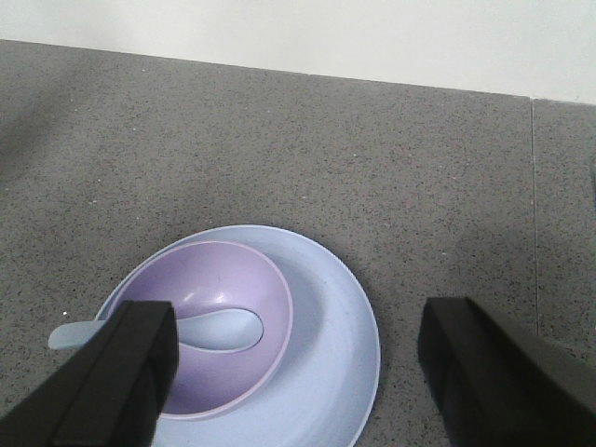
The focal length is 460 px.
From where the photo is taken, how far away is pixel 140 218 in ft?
1.537

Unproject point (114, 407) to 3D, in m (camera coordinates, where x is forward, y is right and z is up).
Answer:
(0.073, -0.029, -0.031)

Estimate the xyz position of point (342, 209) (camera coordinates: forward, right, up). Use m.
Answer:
(0.458, 0.043, 0.000)

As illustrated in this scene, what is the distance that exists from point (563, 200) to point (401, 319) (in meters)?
0.210

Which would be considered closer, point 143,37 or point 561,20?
point 561,20

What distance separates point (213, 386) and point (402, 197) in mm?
251

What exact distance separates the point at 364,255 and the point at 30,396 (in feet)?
1.176

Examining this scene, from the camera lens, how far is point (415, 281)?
400 millimetres

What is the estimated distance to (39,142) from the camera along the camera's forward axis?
55.9 cm

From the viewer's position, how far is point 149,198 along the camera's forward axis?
19.12 inches

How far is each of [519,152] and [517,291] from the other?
176mm

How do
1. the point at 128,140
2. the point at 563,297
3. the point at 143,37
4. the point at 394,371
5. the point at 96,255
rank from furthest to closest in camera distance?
the point at 143,37 > the point at 128,140 > the point at 96,255 > the point at 563,297 > the point at 394,371

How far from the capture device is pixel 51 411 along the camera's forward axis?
0.234ft

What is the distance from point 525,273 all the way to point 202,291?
0.274 m

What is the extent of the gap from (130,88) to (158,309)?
584 mm

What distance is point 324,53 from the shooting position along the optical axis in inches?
23.17

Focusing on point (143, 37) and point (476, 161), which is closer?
point (476, 161)

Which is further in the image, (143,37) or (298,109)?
(143,37)

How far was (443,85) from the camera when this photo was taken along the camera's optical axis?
57.4 centimetres

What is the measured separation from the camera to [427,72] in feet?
1.861

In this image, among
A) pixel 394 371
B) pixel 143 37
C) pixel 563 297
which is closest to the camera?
pixel 394 371

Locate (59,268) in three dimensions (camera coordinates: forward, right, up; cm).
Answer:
(43.2, -22.2, -5.5)

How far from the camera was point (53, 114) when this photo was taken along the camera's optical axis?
59.6 centimetres
